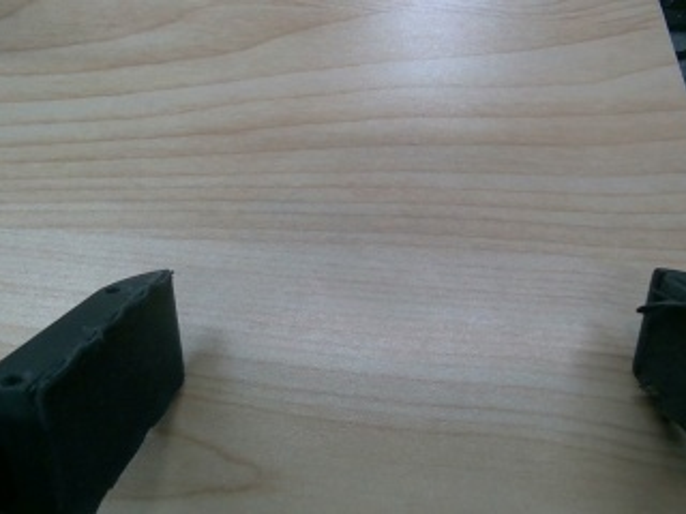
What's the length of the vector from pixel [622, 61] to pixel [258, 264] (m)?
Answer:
around 0.121 m
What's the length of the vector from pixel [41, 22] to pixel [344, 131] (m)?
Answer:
around 0.108 m
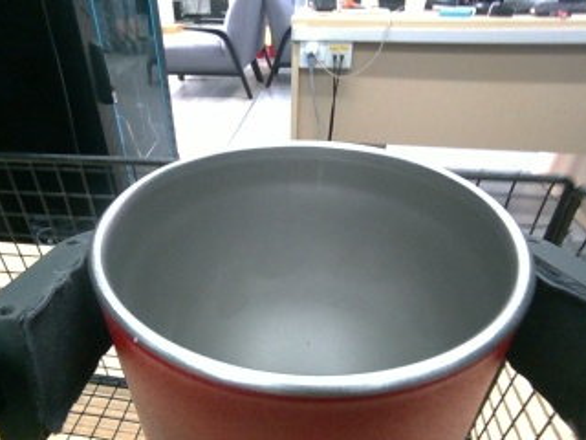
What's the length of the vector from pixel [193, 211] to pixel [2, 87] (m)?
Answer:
around 1.307 m
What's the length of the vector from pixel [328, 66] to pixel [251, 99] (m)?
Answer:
around 1.753 m
